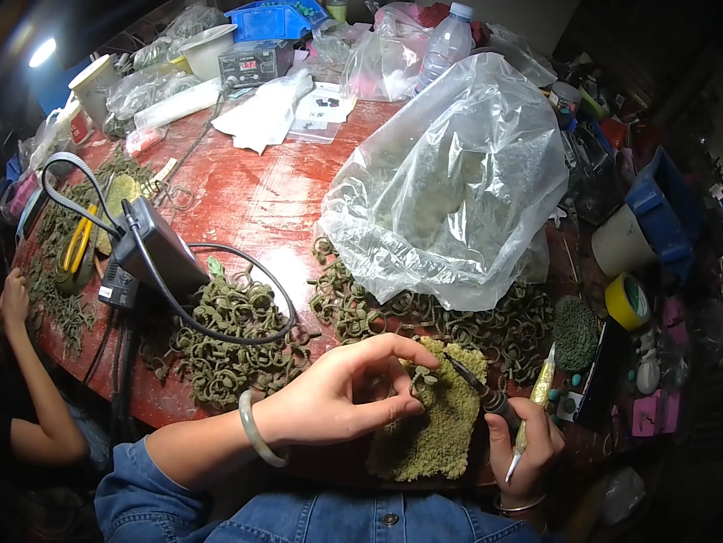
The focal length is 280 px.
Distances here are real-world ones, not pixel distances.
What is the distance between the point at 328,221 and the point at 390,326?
127 mm

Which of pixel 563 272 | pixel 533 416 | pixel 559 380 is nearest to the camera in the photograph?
pixel 533 416

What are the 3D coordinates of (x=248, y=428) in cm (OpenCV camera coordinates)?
(-8.3, 11.2, 16.6)

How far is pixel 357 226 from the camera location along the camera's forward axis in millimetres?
236

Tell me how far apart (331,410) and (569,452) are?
1.157ft

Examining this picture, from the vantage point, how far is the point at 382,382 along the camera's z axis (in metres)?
0.23

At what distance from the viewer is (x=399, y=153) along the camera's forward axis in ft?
0.84

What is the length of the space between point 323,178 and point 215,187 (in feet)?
0.51

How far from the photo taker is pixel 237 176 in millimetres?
350

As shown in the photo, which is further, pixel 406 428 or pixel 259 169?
pixel 259 169

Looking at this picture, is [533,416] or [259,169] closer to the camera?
[533,416]

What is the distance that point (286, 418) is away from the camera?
0.555 feet

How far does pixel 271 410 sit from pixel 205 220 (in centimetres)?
26.2

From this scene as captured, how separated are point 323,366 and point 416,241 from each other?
14.3cm

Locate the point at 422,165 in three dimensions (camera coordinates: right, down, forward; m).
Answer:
(0.051, -0.090, 0.221)

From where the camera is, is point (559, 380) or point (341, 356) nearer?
point (341, 356)

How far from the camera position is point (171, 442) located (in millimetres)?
168

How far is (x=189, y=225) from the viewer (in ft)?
1.03

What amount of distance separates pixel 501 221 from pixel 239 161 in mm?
354

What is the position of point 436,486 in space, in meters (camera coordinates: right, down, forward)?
(0.081, 0.231, 0.227)

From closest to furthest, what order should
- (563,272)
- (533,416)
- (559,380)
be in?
(533,416) → (559,380) → (563,272)

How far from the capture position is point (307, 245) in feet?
1.04

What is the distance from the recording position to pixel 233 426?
178 mm
